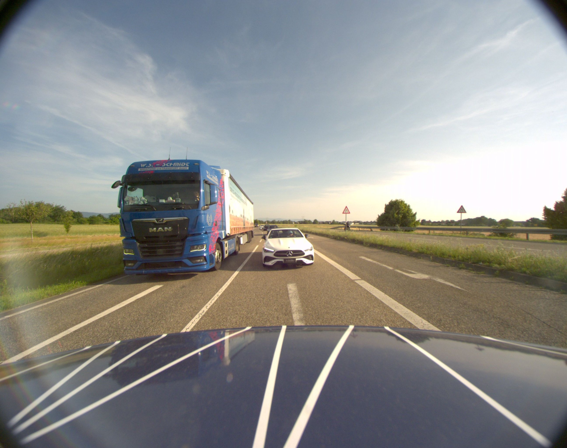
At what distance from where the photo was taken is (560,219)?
1750 centimetres

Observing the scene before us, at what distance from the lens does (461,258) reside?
6.95 m

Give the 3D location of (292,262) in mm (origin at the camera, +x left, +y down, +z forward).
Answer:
(-267, 1230, 6686)

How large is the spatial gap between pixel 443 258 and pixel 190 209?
8.89 meters

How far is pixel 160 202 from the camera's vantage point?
687cm

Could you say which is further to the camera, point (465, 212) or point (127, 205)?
point (465, 212)

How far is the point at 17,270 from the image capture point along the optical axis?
8524 millimetres

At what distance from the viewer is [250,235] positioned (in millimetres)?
17970

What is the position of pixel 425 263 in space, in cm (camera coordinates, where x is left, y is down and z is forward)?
(-534, 141, 753)

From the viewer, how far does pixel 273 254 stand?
658cm

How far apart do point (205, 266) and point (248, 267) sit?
2.31 metres

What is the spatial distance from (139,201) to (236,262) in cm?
435

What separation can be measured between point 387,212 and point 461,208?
15.7 m

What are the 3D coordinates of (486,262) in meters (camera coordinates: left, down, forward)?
(-6.12, 1.09, 6.04)

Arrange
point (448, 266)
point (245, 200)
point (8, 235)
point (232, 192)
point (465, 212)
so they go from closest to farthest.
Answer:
point (448, 266)
point (232, 192)
point (245, 200)
point (465, 212)
point (8, 235)

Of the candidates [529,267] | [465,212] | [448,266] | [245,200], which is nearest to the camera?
[529,267]

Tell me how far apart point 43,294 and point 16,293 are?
61.9 inches

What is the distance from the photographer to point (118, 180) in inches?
222

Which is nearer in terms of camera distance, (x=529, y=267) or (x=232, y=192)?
(x=529, y=267)

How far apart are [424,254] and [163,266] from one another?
9.47m

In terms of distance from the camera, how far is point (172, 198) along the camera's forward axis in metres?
6.81

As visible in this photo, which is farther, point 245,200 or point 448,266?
point 245,200

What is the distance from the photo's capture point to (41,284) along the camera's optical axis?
617 centimetres
